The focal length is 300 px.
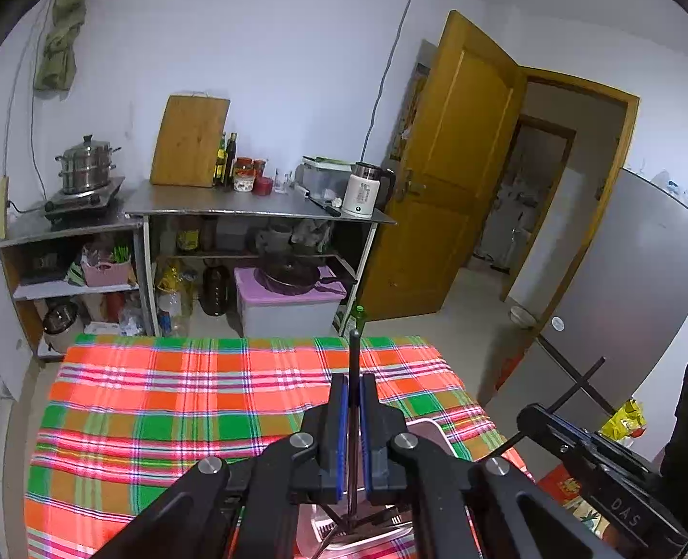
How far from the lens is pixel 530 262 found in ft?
8.49

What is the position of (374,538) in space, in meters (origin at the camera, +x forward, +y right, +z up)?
(0.175, 0.024, -0.216)

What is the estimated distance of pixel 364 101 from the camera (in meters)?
1.46

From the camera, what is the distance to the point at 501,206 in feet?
10.87

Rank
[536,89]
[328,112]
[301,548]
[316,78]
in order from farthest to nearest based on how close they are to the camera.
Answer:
[536,89] > [328,112] > [316,78] > [301,548]

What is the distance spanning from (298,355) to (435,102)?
1.38m

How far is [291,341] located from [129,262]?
85.0cm

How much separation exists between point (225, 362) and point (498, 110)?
191.8 centimetres

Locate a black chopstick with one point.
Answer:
(354,354)

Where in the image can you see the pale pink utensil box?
[433,434]

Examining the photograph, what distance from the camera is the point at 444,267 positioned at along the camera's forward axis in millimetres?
1973

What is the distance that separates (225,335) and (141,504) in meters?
1.35

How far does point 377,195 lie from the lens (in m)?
1.33

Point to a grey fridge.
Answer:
(623, 306)

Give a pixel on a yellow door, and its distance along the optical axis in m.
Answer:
[455,162], 1.513 m

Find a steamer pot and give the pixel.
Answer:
(88, 165)

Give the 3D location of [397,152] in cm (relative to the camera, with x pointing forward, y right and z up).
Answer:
(163.0, 30.9, 76.5)

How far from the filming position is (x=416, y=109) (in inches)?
52.69

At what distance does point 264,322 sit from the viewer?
53.78 inches

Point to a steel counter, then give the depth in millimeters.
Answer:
(258, 208), 1126 millimeters

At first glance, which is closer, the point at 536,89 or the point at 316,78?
the point at 316,78

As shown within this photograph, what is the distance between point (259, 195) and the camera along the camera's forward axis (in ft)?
4.23

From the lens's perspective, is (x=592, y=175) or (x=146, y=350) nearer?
(x=146, y=350)
